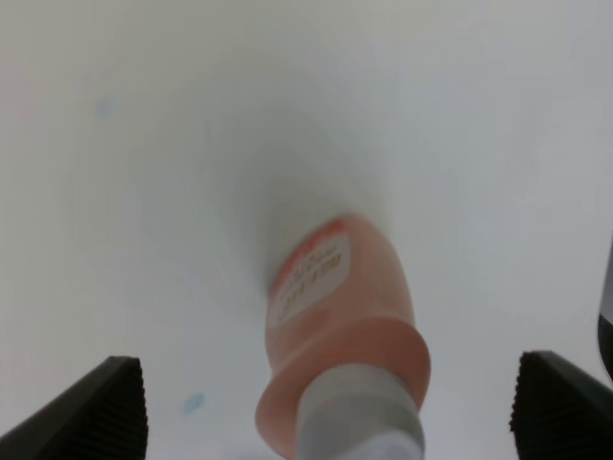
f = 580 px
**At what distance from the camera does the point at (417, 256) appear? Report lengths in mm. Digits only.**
218

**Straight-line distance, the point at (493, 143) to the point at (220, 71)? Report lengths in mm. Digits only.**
97

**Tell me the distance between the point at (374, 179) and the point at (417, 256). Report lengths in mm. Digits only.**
34

